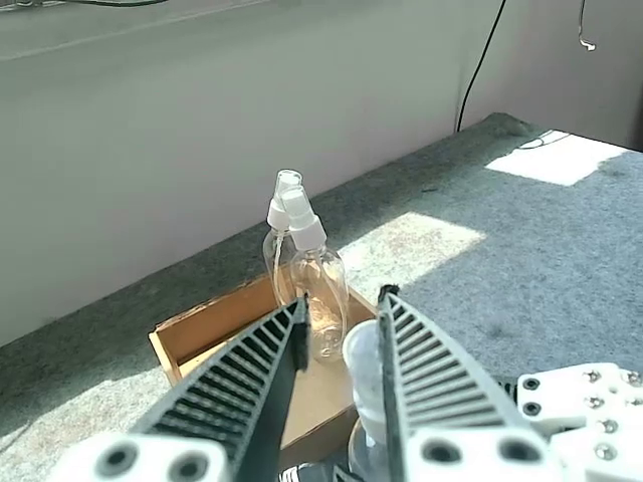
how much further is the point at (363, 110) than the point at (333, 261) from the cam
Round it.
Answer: 0.24 m
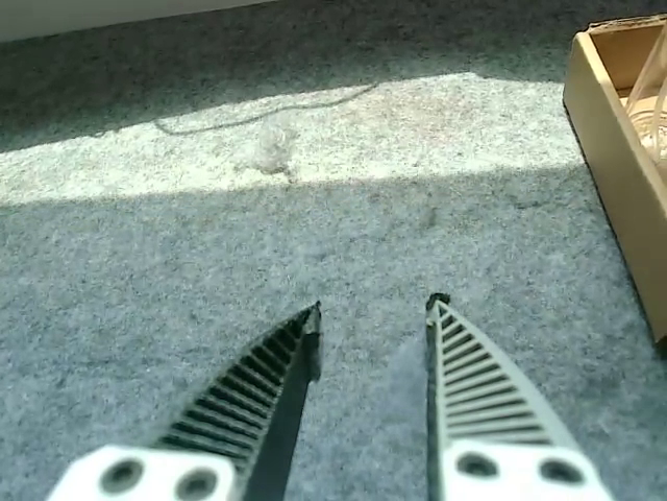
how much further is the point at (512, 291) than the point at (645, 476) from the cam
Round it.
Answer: 0.04 m
